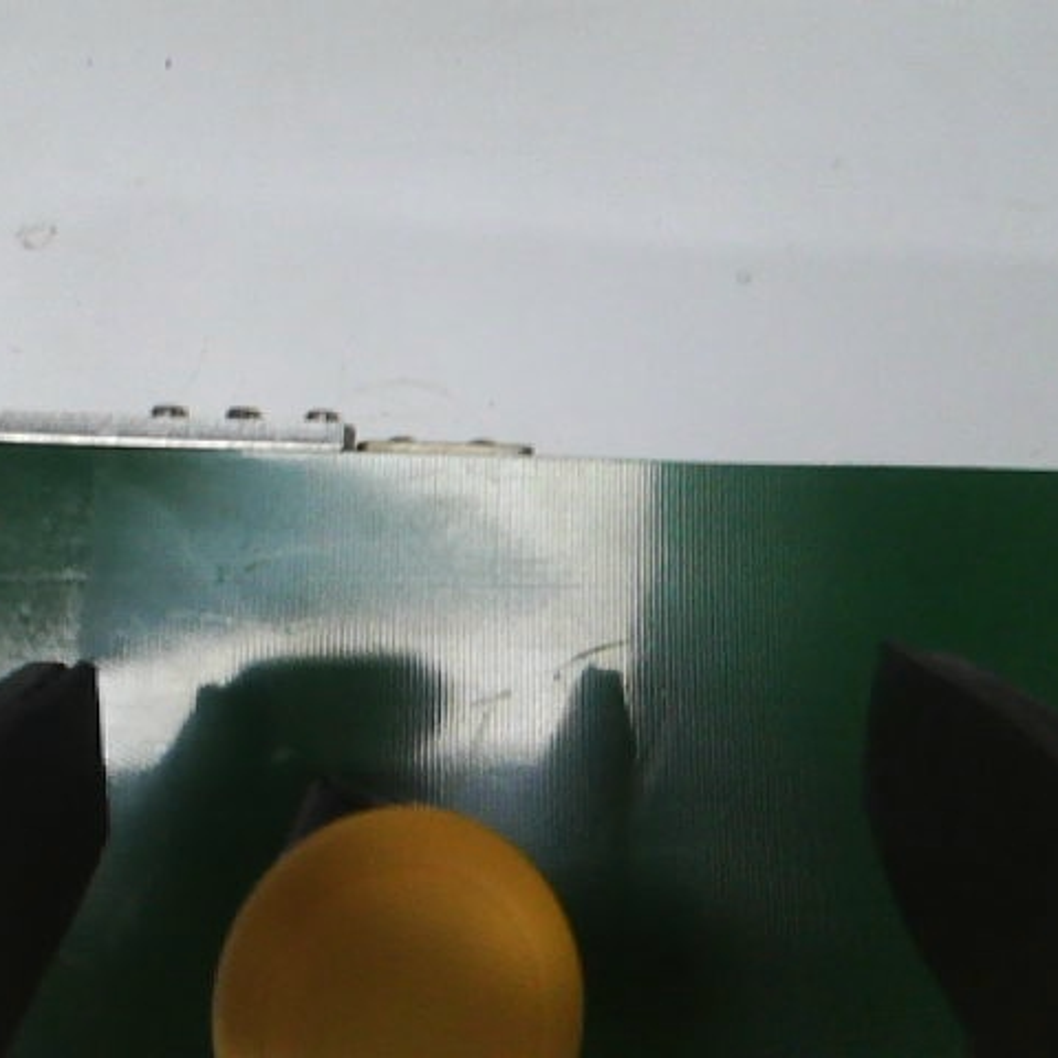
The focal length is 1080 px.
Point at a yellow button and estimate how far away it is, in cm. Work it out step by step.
Pixel: (406, 935)
Edge pixels: (230, 932), (569, 932)
Apparent size = 569 - 230 = 339 px
True size: about 3.4 cm
Depth = focal length * true size / apparent size = 1080 * 3.4 / 339 = 10.8 cm
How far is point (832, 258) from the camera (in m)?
0.284
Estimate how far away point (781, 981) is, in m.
0.186
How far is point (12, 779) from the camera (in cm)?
8.4
